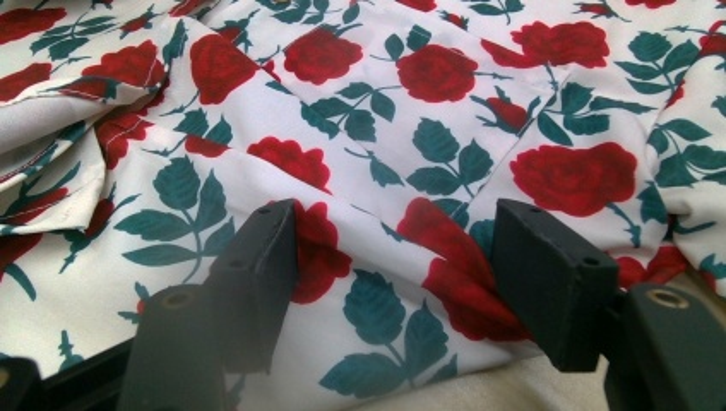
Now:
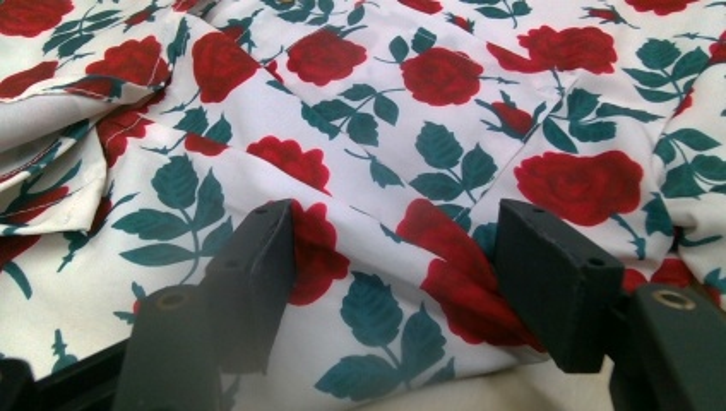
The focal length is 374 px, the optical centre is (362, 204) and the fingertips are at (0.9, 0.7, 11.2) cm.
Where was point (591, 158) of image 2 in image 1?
[586, 150]
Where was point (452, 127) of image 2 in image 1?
[449, 123]
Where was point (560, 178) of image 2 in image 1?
[556, 171]
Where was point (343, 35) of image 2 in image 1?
[339, 33]
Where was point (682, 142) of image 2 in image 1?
[674, 133]
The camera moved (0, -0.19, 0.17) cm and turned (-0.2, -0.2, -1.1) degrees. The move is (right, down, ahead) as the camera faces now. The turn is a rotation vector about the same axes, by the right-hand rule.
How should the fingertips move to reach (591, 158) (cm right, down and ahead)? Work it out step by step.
Match in image 1: (586, 150)
Lens distortion: small
Without the rotation = (586, 150) rotated by (0.2, 0.2, 1.1) degrees = (589, 153)
Shift in y = 153 - 158 = -5 px, too small to triangulate
Depth by eye ≈ 12.2 cm
Right of the camera = (x - centre x) · depth / focal length = (591 - 362) · 12.2 / 374 = 7.5 cm
Down from the camera = (y - centre y) · depth / focal length = (158 - 204) · 12.2 / 374 = -1.5 cm
From the fingertips = (right, down, depth) - fingertips = (7.5, -1.5, 12.2) - (0.9, 0.7, 11.2) = (6.6, -2.2, 1.0) cm
Between the fingers? no
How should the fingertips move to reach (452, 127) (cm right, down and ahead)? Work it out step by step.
Match in image 1: (449, 123)
Lens distortion: small
Without the rotation = (449, 123) rotated by (0.2, 0.2, 1.1) degrees = (452, 123)
Shift in y = 123 - 127 = -4 px, too small to triangulate
Depth by eye ≈ 13.2 cm
Right of the camera = (x - centre x) · depth / focal length = (452 - 362) · 13.2 / 374 = 3.2 cm
Down from the camera = (y - centre y) · depth / focal length = (127 - 204) · 13.2 / 374 = -2.7 cm
From the fingertips = (right, down, depth) - fingertips = (3.2, -2.7, 13.2) - (0.9, 0.7, 11.2) = (2.3, -3.4, 2.0) cm
Between the fingers? no
